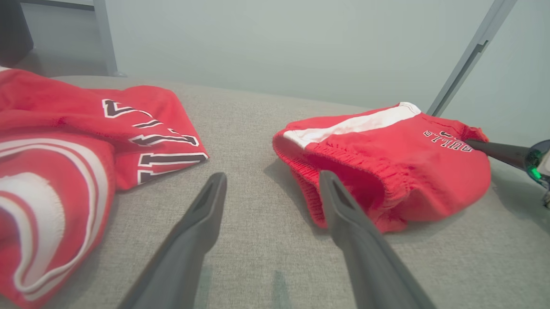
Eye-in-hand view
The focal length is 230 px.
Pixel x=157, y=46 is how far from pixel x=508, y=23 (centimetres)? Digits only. 92.1
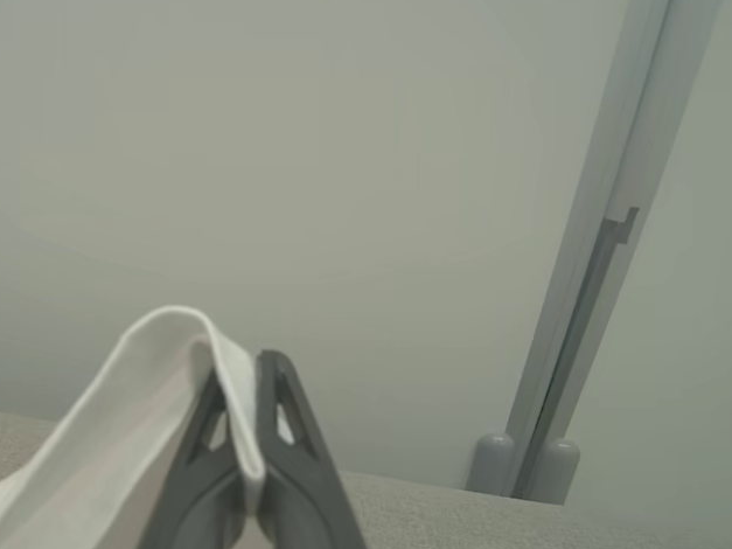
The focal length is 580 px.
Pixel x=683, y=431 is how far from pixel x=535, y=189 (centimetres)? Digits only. 30.3
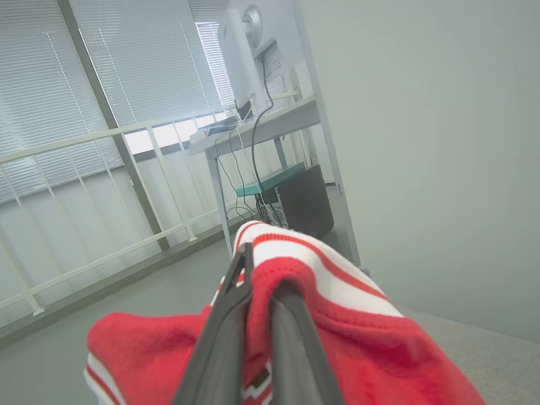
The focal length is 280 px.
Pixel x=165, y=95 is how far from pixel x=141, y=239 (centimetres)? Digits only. 84.7
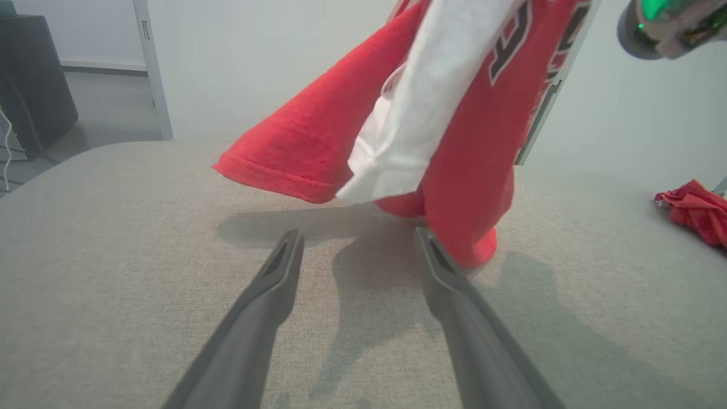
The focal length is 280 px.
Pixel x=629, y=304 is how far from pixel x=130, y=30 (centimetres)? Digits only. 279.5
